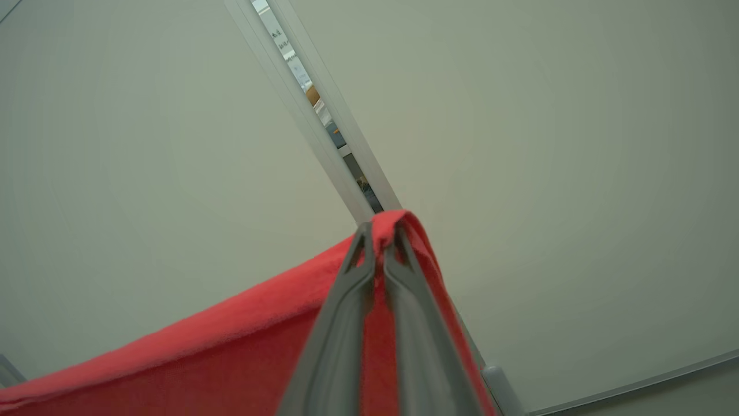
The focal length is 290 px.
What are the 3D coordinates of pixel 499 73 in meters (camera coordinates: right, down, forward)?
(0.207, -0.214, 0.449)

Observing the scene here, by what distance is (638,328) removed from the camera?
0.520 metres

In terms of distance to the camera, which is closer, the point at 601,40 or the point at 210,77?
the point at 601,40

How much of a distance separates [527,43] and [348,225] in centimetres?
41.6

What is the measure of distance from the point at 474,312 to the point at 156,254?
2.161 feet

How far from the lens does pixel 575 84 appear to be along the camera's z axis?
17.18 inches

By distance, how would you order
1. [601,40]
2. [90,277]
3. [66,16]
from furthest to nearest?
[90,277] → [66,16] → [601,40]

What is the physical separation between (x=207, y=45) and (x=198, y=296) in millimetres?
490

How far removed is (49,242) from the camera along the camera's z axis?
0.603 metres

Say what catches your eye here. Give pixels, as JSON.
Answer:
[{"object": "garment", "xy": [202, 353]}]

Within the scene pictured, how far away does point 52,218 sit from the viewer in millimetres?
589

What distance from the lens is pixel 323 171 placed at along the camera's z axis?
520 mm

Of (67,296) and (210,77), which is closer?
(210,77)

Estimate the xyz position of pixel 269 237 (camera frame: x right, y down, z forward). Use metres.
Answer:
(-0.192, 0.058, 0.553)

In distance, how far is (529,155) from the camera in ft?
1.544

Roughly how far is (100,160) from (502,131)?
30.01 inches

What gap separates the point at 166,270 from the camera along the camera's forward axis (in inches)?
23.28

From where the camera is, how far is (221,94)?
0.504 m
